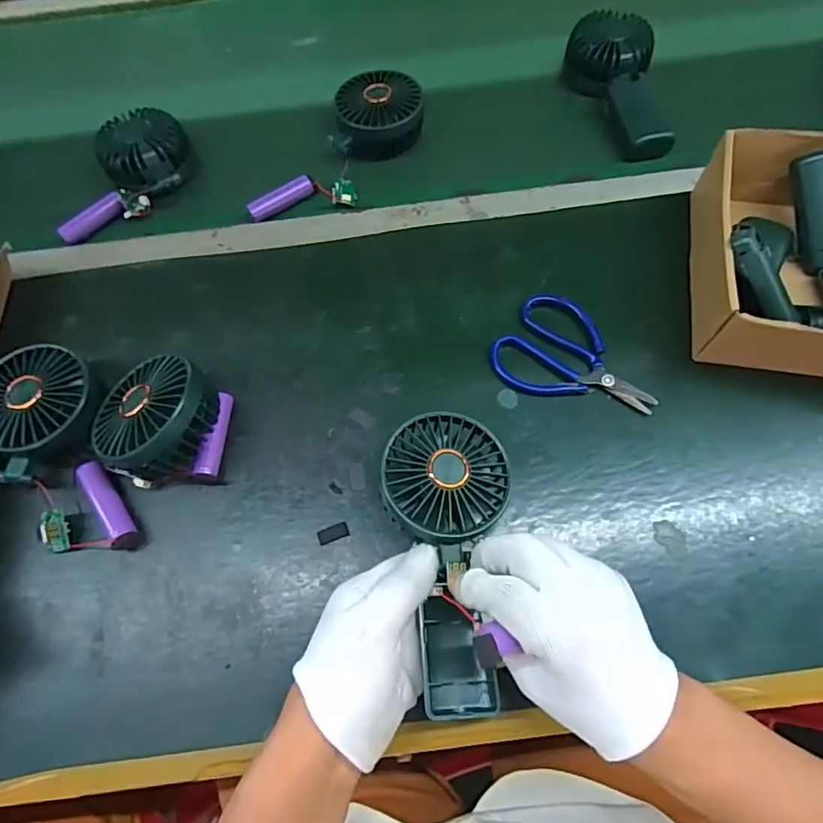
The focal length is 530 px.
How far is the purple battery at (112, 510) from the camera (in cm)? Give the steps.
Edge pixels: (89, 461), (126, 549)
Actual size ≈ 7.1 cm
Size in pixels = √((126 - 89)² + (549 - 461)²) = 95 px
Depth = focal length × actual size / size in pixels = 530 × 7.1 / 95 = 39.6 cm
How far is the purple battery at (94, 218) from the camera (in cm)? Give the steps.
Edge pixels: (62, 240), (121, 198)
Actual size ≈ 7.0 cm
Size in pixels = √((121 - 62)² + (240 - 198)²) = 72 px
Depth = focal length × actual size / size in pixels = 530 × 7.0 / 72 = 51.5 cm
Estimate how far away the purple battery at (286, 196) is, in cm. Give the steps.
Edge pixels: (250, 216), (314, 181)
Actual size ≈ 7.0 cm
Size in pixels = √((314 - 250)² + (216 - 181)²) = 73 px
Depth = focal length × actual size / size in pixels = 530 × 7.0 / 73 = 50.8 cm
